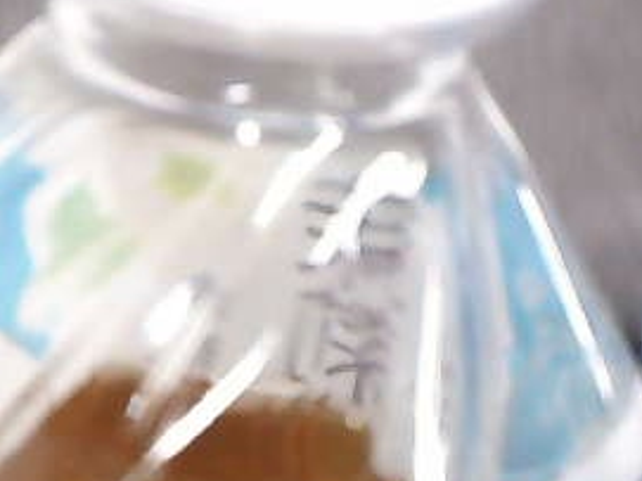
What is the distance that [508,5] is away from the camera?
42.2cm

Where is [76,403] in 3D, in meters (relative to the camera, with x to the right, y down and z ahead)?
(-0.043, 0.029, 0.185)

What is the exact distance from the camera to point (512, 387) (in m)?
0.217

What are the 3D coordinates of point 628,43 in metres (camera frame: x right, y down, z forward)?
(0.109, -0.070, 0.418)

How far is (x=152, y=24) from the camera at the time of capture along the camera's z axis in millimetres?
350

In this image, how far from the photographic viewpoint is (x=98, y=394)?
18.7cm

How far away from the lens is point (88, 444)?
0.537 feet

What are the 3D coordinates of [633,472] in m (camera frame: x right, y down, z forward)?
(0.048, 0.036, 0.173)

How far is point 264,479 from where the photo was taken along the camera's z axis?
15.1 cm

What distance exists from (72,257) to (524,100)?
204mm

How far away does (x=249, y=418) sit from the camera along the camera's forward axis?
0.173 metres

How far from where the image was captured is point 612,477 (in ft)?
0.560

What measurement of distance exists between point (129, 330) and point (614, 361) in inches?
3.82

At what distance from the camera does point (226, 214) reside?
0.898 ft
